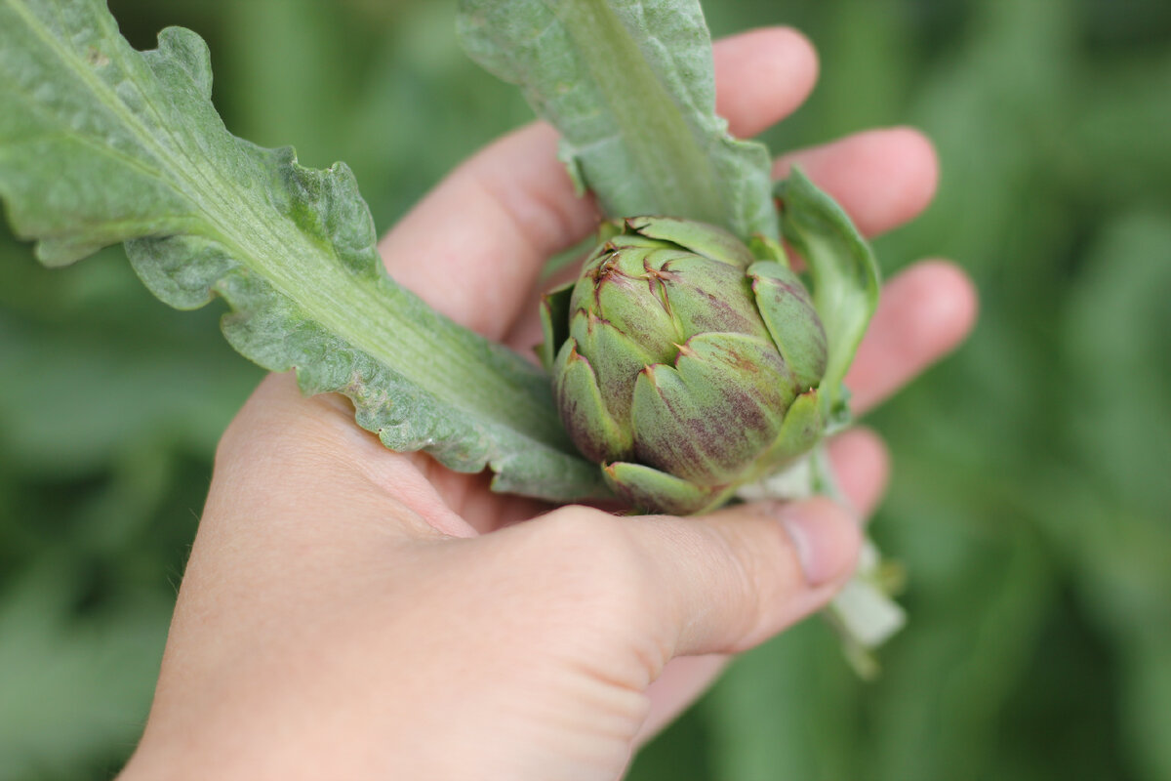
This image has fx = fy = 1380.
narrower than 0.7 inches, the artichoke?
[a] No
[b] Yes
a
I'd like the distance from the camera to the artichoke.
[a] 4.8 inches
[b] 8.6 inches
b
